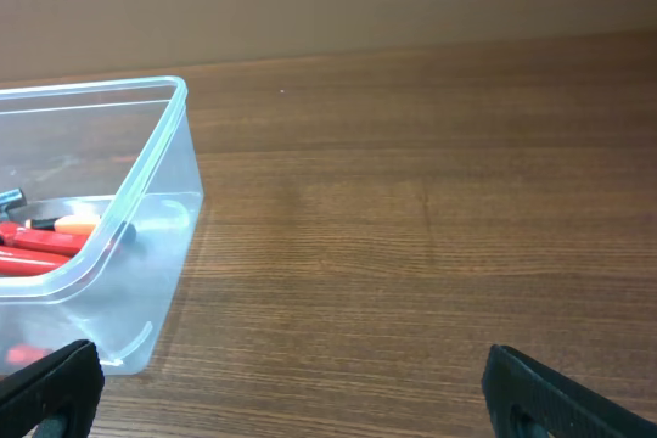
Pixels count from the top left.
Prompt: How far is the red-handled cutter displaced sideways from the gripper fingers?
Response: Maybe 19.0 centimetres to the left.

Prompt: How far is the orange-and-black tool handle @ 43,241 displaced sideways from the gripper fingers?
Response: Maybe 17.7 centimetres to the left.

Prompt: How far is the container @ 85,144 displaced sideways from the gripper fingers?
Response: Maybe 16.7 centimetres to the left.

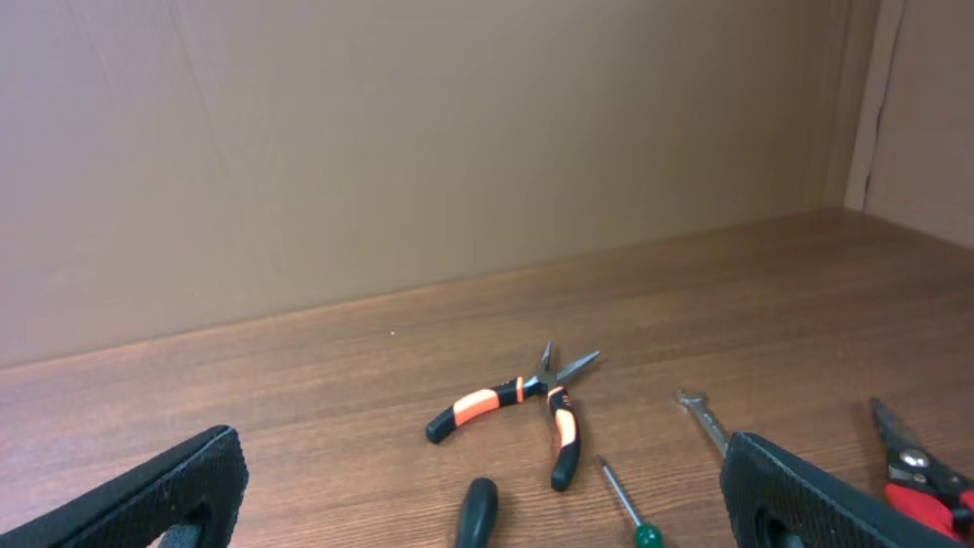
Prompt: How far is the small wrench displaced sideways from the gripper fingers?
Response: Maybe 15.6 centimetres to the right.

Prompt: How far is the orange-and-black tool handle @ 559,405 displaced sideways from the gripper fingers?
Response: Maybe 5.6 centimetres to the right.

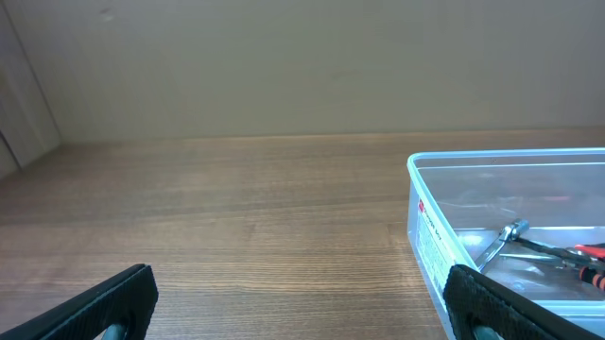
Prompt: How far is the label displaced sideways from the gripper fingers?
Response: Maybe 11.0 centimetres to the right.

